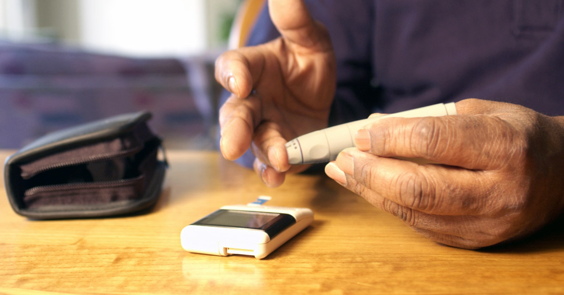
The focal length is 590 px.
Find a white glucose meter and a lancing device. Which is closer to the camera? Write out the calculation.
White glucose meter: pixel (245, 229), depth ≈ 30.9 cm
Lancing device: pixel (346, 133), depth ≈ 35.0 cm
Comparison: 30.9 < 35.0
Closer: white glucose meter
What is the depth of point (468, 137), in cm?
28.0
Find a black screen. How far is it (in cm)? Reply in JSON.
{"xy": [248, 221], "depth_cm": 32.7}
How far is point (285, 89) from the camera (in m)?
0.455
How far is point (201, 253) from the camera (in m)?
0.315
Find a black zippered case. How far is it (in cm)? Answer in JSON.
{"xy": [87, 170], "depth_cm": 39.3}
